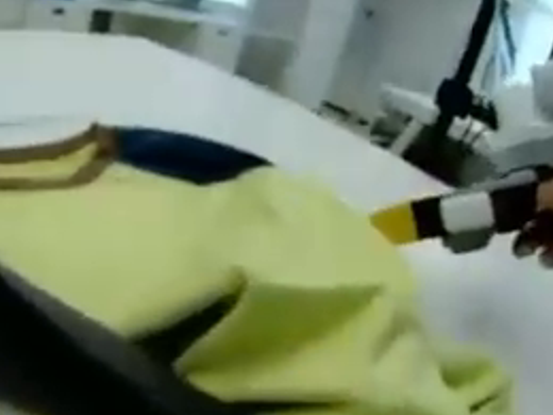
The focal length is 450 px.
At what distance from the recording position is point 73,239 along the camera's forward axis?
238 mm

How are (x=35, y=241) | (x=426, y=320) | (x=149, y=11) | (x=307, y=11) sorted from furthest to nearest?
(x=307, y=11), (x=149, y=11), (x=426, y=320), (x=35, y=241)

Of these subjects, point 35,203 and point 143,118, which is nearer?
point 35,203

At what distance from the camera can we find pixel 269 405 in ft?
0.469

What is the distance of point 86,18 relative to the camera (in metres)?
2.167

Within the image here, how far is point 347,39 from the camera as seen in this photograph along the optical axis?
4.618 m

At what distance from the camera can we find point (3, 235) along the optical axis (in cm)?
21.7

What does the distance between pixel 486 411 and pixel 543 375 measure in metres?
0.097

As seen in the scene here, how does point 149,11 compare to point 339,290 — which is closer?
point 339,290

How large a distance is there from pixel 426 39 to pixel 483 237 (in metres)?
4.475

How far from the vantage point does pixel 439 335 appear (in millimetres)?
277

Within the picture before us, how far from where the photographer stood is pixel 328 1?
3925 millimetres

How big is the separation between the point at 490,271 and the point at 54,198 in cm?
39.1

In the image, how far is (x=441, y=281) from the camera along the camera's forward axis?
0.349 meters

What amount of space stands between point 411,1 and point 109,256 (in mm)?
4774

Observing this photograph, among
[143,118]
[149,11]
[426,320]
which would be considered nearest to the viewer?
[426,320]

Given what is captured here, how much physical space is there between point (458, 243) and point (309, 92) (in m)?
4.207

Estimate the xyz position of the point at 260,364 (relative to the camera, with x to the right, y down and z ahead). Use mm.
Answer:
(-5, 54, 148)

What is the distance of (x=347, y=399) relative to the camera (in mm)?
138

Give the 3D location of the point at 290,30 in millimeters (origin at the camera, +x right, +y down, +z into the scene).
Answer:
(161, -1637, 3973)

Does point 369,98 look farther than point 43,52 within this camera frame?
Yes

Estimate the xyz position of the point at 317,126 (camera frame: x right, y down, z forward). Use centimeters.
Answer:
(6.6, -12.6, 69.6)

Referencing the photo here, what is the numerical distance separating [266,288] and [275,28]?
4.269 metres
